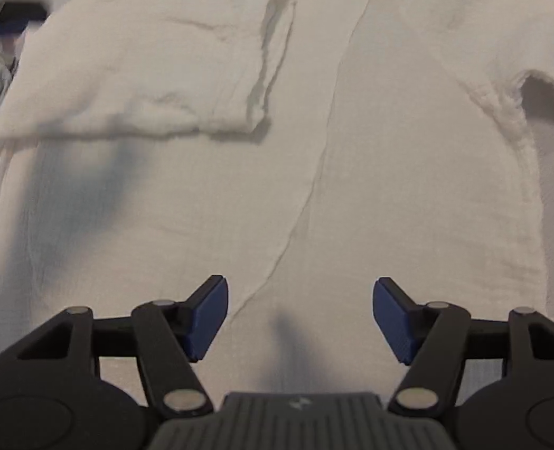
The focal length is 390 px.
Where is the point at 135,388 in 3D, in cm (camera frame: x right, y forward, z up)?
(-8.4, 21.0, -9.7)

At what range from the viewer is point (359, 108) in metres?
0.235

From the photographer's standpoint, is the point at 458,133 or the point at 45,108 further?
the point at 45,108

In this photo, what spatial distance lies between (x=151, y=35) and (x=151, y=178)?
0.481 feet

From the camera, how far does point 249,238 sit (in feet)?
0.756

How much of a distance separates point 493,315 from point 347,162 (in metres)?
0.119

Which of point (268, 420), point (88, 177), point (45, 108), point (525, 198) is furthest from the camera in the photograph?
point (45, 108)

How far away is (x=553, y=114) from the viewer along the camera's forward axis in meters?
0.197

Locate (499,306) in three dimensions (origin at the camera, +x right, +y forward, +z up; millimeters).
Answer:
(114, 181, -44)

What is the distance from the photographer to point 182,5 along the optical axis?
31.2 centimetres

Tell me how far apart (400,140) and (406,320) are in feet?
0.498

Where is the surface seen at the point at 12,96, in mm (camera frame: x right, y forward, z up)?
(-284, 337, 128)

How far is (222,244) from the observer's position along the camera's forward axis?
0.234 m

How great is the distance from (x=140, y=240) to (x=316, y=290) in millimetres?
119

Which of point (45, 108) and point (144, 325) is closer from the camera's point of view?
point (144, 325)

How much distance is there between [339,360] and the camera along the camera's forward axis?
19.8 cm

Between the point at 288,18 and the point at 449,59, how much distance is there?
124 mm

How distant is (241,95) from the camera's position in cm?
26.1

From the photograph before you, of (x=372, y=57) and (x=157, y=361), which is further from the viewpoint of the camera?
(x=372, y=57)

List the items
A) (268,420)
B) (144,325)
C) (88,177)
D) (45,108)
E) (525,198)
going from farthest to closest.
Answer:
(45,108) → (88,177) → (525,198) → (144,325) → (268,420)

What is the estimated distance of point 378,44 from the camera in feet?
0.800

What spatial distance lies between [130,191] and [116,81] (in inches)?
4.55

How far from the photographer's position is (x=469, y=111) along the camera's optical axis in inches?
8.40
